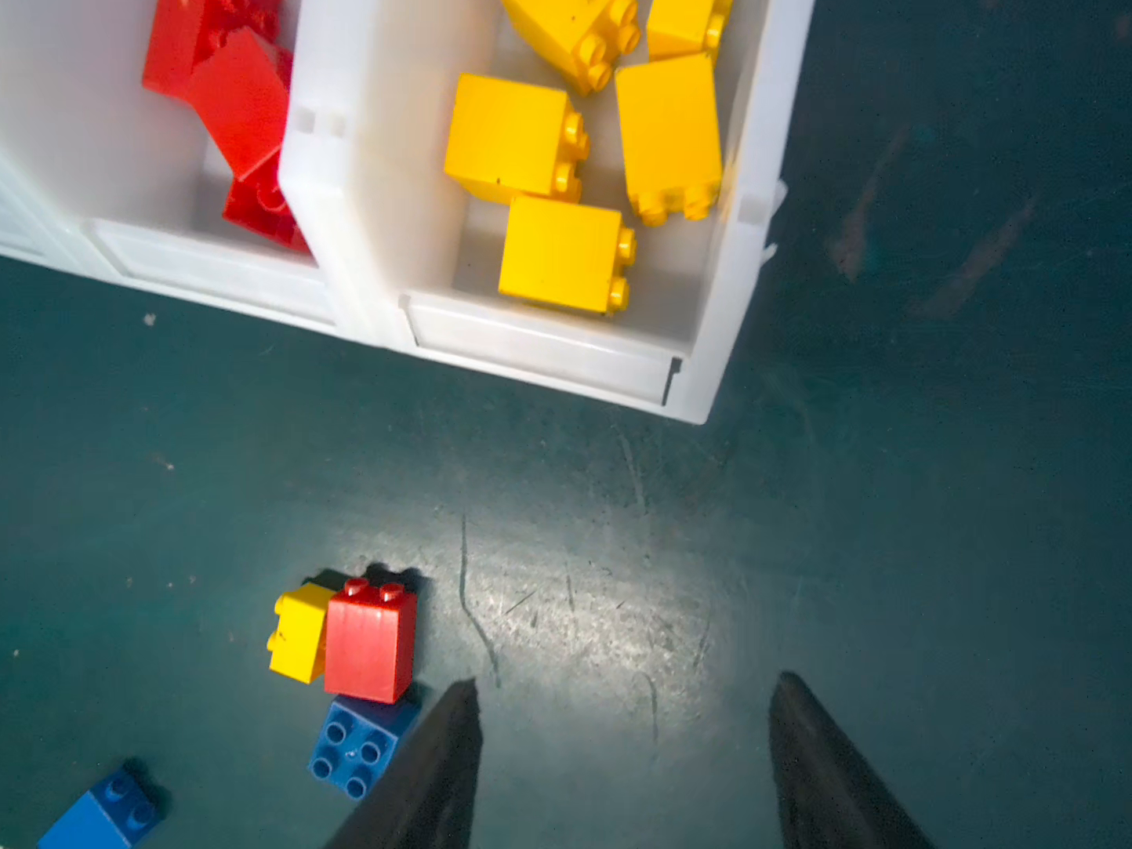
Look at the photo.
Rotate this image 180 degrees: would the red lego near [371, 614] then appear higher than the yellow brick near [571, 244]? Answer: Yes.
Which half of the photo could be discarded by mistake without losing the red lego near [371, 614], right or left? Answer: Right.
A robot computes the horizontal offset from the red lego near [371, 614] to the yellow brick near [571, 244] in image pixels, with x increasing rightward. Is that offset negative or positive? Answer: Positive.
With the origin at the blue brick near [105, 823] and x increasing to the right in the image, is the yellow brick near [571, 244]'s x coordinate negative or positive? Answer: Positive.
